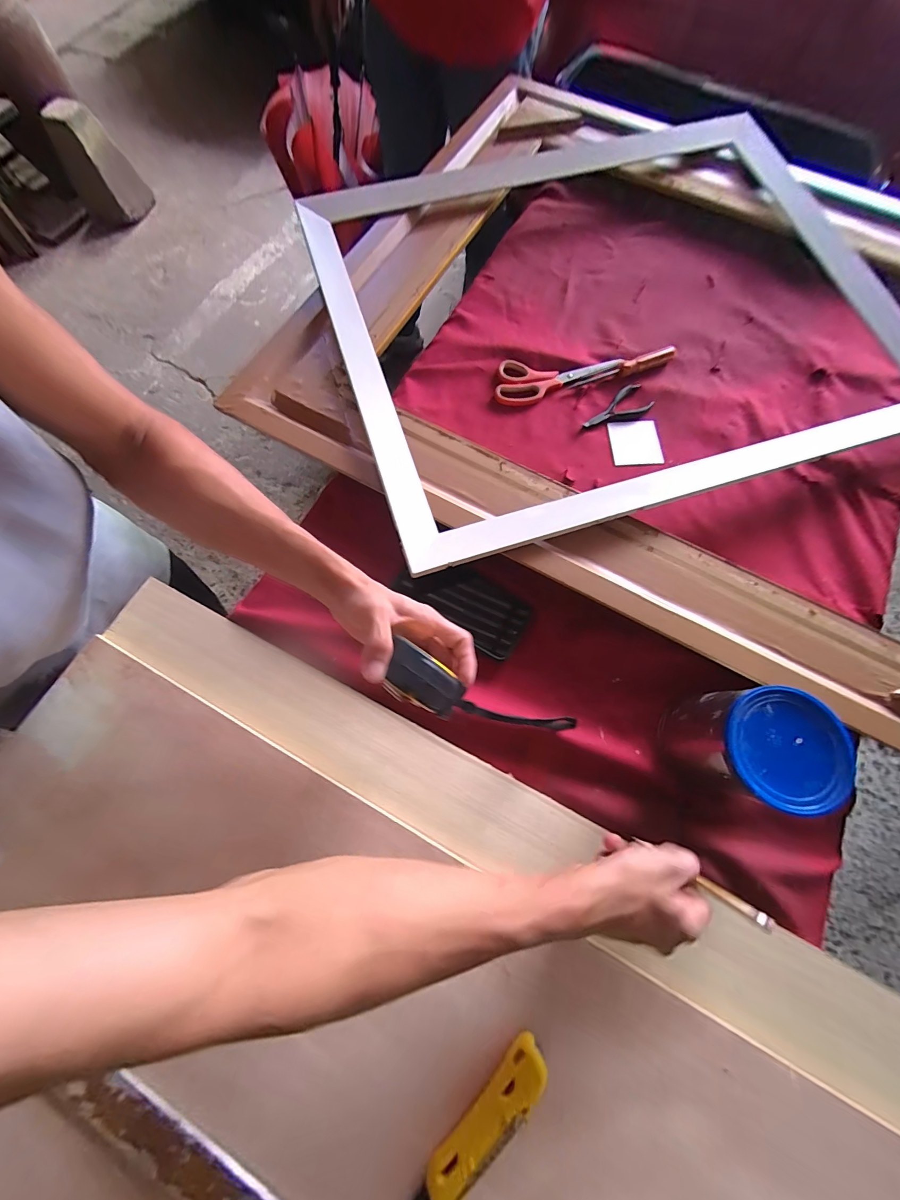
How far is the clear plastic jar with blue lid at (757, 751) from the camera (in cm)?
36.6
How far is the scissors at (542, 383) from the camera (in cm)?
55.9
